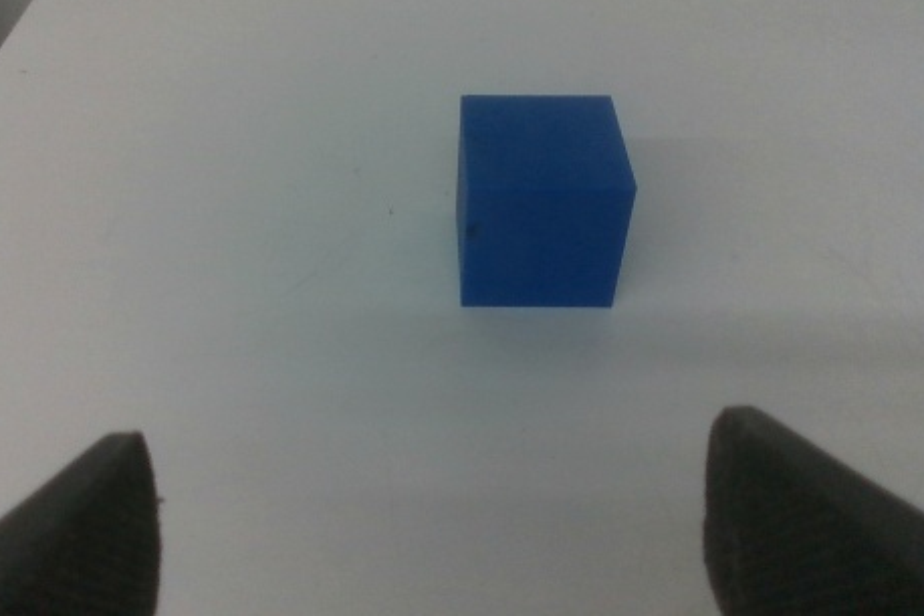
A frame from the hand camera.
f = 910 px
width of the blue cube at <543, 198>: 0.049 m.
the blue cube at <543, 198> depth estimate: 0.257 m.
